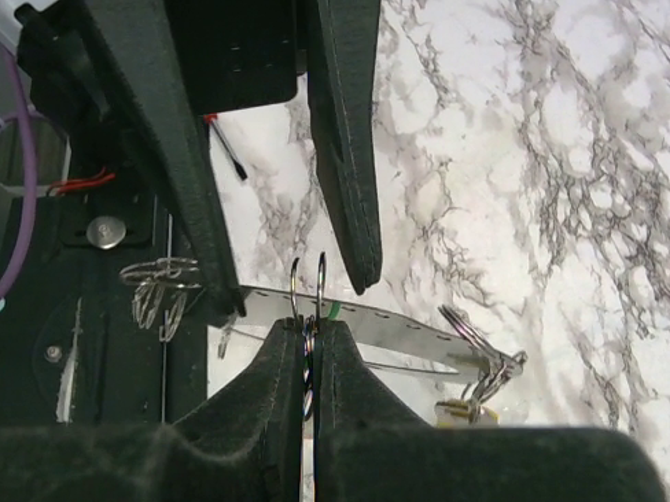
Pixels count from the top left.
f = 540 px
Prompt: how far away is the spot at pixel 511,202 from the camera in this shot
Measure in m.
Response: approx. 0.488 metres

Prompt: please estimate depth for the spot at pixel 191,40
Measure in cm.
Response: approx. 16.0 centimetres

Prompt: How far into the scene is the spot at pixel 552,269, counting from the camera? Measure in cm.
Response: approx. 45.9 centimetres

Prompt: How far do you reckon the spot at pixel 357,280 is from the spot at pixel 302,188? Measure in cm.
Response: approx. 33.8 centimetres

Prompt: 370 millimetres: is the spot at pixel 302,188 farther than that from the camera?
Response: yes

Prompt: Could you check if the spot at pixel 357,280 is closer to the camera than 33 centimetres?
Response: yes

